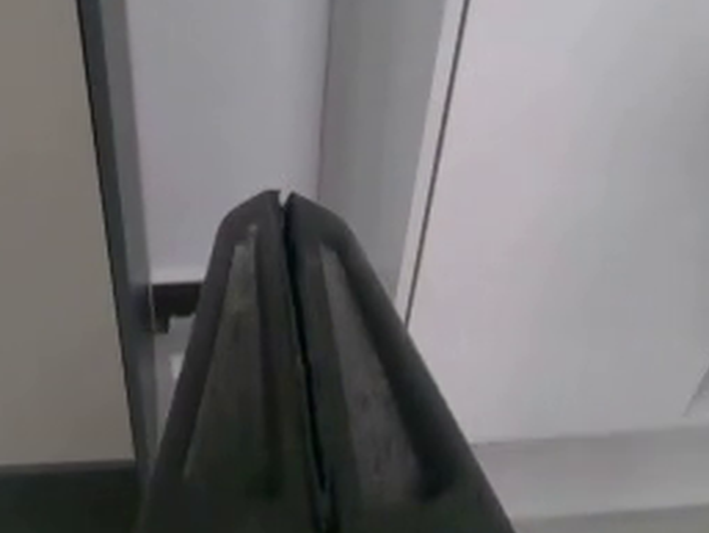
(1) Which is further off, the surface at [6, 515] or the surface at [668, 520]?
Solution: the surface at [668, 520]
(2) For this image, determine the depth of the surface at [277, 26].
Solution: ~726 millimeters
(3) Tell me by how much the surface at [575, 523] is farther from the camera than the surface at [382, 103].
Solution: ~257 millimeters
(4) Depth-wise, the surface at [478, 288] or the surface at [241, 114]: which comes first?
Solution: the surface at [478, 288]
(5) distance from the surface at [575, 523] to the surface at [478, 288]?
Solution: ~342 millimeters
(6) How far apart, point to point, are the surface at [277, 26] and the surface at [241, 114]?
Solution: ~90 millimeters
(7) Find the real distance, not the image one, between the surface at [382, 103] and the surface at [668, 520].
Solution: ~499 millimeters
